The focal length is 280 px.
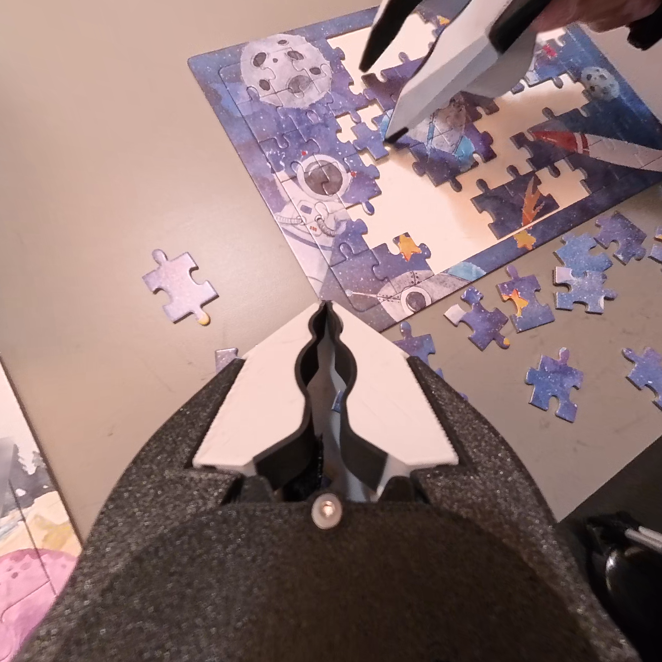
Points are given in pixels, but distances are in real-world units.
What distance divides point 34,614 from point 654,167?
440 millimetres

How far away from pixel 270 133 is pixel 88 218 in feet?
0.38

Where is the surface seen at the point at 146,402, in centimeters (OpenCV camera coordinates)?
(-9.1, 3.5, 13.7)

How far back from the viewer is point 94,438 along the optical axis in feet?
0.43

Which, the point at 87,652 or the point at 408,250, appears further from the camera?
the point at 408,250

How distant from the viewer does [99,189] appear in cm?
15.7

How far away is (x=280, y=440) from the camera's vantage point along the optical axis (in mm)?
68

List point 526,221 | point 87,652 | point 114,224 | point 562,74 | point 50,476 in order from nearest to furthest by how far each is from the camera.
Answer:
1. point 87,652
2. point 50,476
3. point 114,224
4. point 526,221
5. point 562,74

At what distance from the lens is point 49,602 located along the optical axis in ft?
0.38

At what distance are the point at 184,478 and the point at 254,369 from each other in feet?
0.12

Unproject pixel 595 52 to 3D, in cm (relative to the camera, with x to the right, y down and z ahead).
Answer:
(21.3, -22.5, 22.4)

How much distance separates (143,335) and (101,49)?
0.19 m

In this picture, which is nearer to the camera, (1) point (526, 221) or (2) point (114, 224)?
(2) point (114, 224)

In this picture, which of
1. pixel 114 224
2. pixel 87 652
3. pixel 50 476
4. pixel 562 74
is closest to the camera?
pixel 87 652

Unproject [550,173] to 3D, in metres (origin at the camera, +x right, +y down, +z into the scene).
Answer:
(0.153, -0.110, 0.194)

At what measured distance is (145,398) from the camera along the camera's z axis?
137 mm

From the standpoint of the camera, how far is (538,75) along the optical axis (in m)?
0.21

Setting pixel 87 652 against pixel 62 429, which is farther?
pixel 62 429

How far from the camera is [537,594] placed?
0.04 metres

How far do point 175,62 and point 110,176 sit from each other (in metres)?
0.09

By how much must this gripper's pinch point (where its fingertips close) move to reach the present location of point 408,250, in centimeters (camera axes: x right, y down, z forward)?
(4.7, -3.5, 1.7)

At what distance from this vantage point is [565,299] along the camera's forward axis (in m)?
0.17

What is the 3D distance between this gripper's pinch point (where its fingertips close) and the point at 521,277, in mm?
123

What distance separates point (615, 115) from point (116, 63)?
35.3cm

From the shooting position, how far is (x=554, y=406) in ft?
0.52

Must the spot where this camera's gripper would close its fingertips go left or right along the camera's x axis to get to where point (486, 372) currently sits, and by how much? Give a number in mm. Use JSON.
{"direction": "right", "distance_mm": 89}

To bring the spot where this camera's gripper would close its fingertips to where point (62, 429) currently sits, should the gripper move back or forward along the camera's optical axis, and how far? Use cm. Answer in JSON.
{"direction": "back", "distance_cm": 2.2}
